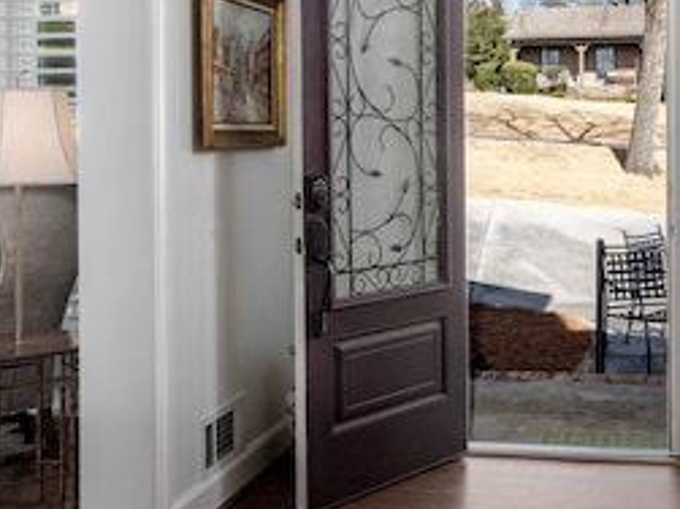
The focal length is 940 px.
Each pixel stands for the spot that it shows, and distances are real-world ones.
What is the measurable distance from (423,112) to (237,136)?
2.45ft

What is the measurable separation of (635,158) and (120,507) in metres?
5.39

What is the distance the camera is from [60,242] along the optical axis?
3.73 meters

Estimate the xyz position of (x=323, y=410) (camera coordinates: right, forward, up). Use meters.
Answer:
(-0.04, 3.34, -0.53)

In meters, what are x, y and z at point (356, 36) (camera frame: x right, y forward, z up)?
(0.07, 3.45, 0.81)

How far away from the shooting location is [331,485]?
339 cm

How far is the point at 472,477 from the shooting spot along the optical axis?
3.64m

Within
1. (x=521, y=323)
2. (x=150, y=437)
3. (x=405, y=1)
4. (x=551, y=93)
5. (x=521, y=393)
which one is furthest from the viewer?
(x=551, y=93)

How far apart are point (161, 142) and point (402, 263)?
1133mm

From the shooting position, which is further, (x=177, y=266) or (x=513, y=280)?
(x=513, y=280)

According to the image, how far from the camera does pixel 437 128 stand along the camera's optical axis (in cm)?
369

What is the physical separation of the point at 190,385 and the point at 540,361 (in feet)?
10.2

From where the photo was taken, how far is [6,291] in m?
3.69

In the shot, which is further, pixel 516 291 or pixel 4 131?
pixel 516 291

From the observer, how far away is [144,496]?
119 inches

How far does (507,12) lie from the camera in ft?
24.6

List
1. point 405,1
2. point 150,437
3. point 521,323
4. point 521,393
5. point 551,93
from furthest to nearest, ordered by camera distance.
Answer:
point 551,93
point 521,323
point 521,393
point 405,1
point 150,437

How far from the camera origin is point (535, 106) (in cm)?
767

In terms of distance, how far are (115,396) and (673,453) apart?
7.10 feet

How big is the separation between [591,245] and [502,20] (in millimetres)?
2032

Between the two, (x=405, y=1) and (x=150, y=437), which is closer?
(x=150, y=437)

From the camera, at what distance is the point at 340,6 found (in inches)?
133

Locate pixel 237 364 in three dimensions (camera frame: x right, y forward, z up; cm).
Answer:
(-36, 364, -40)
